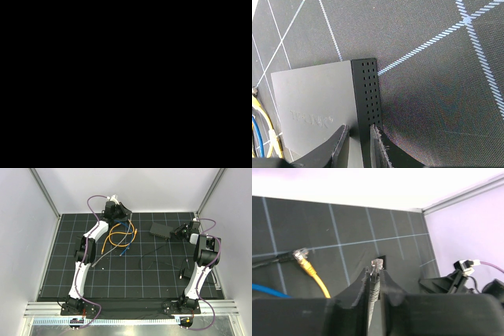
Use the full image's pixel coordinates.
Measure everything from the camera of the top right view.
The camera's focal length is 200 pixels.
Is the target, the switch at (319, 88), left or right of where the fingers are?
left

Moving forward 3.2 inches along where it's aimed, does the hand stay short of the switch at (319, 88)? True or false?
false

